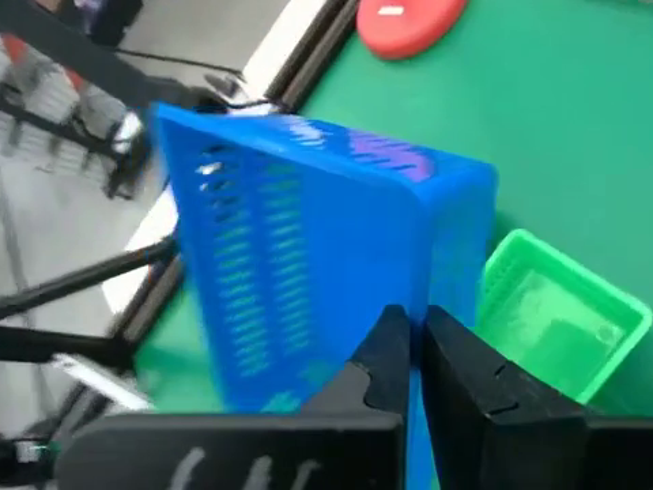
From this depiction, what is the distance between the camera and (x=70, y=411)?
0.74m

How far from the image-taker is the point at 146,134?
2.39 meters

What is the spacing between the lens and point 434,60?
0.51 meters

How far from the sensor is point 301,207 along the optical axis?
0.674 ft

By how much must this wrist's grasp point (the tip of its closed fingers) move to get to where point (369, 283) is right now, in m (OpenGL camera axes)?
(-0.002, 0.002, -0.088)

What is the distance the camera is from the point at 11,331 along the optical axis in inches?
22.74

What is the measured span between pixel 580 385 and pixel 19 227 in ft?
12.88

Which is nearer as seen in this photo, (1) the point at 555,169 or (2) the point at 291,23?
(1) the point at 555,169

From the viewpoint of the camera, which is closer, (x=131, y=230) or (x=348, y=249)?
(x=348, y=249)

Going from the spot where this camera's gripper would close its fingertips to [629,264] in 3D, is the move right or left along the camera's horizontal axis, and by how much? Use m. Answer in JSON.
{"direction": "right", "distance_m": 0.218}

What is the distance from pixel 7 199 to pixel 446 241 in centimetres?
447.2

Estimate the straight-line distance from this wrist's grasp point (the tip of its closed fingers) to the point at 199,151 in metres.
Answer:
0.11

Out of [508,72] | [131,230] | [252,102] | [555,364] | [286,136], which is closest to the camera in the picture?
[286,136]

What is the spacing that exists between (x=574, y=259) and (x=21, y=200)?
407.9cm

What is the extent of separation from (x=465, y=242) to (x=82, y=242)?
2.98m

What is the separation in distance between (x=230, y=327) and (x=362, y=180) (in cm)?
13.4

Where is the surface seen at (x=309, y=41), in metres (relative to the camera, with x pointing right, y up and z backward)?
(-0.023, 0.289, -0.636)

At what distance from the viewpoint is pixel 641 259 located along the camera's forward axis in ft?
1.06

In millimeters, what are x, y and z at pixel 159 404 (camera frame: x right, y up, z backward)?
(-225, -218, -624)

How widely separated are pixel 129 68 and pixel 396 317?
53.6 centimetres

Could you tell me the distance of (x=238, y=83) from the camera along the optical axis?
699 mm

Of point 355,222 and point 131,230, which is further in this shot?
point 131,230

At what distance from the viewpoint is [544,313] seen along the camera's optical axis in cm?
34.8

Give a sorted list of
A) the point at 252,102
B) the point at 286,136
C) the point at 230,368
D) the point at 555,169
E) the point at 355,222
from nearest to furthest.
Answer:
the point at 286,136 < the point at 355,222 < the point at 230,368 < the point at 555,169 < the point at 252,102

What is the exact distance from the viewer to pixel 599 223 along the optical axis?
1.146ft

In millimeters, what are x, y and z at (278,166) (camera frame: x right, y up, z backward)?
(-20, 33, -192)

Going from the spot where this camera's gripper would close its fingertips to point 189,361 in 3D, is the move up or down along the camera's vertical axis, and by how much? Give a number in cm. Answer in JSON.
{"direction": "down", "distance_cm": 13.7}
